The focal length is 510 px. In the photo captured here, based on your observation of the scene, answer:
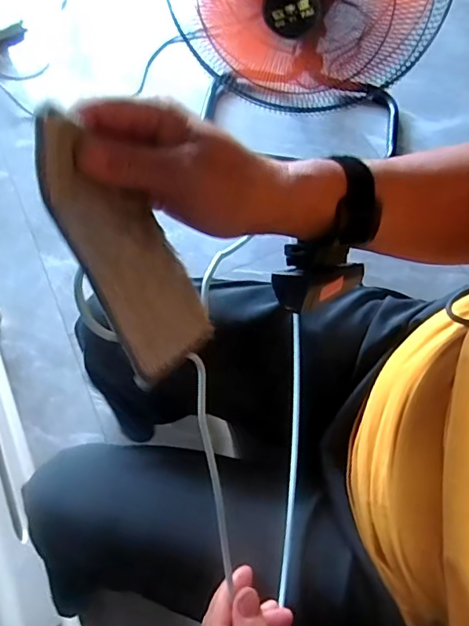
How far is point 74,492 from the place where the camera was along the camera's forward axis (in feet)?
1.39

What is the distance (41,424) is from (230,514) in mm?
642

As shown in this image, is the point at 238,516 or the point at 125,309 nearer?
the point at 125,309

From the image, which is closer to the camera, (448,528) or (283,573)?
(448,528)

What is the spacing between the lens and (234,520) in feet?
1.41

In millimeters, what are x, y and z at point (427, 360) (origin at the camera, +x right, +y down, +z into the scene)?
(149, 38, 396)

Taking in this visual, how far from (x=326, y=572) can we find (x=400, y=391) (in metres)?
0.15

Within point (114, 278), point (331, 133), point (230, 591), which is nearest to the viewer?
point (114, 278)

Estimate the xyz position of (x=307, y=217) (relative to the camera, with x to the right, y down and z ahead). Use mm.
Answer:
(46, -59, 329)

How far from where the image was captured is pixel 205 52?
1.23m

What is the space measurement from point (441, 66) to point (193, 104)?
68.7 centimetres

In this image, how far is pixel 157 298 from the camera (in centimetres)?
29.1

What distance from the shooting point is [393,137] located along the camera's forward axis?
4.147ft

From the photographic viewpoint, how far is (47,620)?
2.029 ft

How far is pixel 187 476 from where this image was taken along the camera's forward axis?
17.39 inches

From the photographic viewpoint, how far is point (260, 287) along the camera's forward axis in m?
0.50

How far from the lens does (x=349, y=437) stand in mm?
457

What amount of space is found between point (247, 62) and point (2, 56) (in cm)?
69.4

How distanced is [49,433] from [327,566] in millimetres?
690

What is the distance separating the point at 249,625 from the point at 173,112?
293 mm

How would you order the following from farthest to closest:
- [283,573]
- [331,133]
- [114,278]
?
[331,133]
[283,573]
[114,278]

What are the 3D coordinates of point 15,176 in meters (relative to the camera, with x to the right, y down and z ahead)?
(-0.535, -0.329, 1.266)

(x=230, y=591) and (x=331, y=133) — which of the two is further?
(x=331, y=133)
